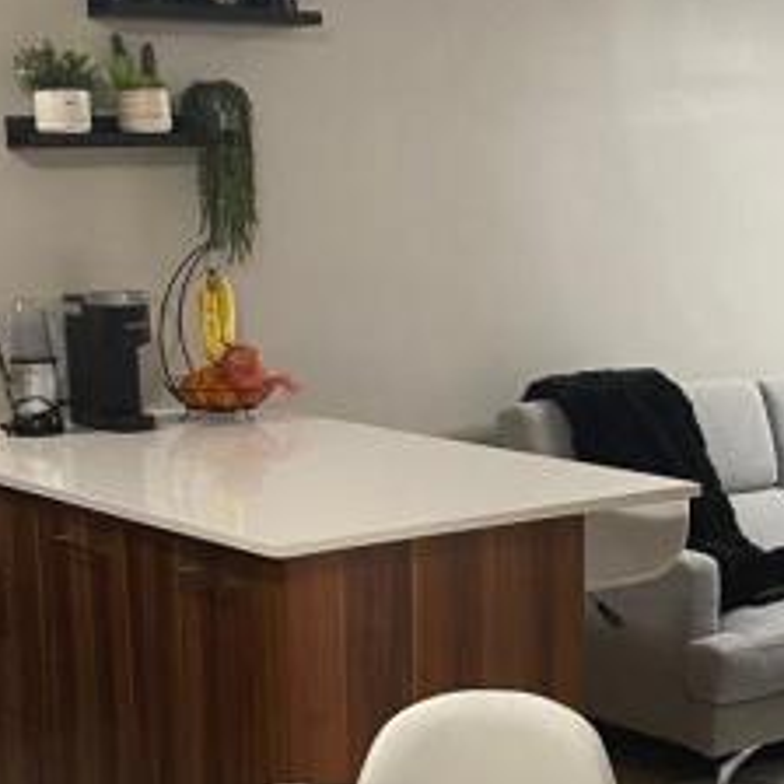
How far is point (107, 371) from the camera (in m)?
4.469
